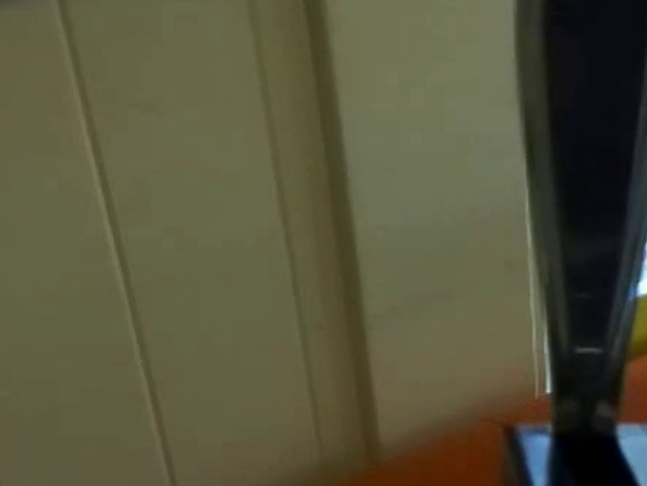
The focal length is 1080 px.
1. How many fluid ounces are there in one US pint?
There are 16 US fluid ounces in one US pint.
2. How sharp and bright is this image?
Blurry and rather dim
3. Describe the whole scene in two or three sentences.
A pale, cream-coloured panelled surface with slanting lines fills most of the view. An orange surface shows along the bottom, and a dark, tapering part stands at the right. A little yellow and some bright light peek in at the right edge.
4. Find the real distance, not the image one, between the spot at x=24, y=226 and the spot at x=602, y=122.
Approximately 38.3 cm
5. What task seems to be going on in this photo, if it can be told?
Unclear; no object is visibly held
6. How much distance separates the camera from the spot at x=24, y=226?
Approximately 48.8 cm
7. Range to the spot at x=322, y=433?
Approximately 60.0 cm
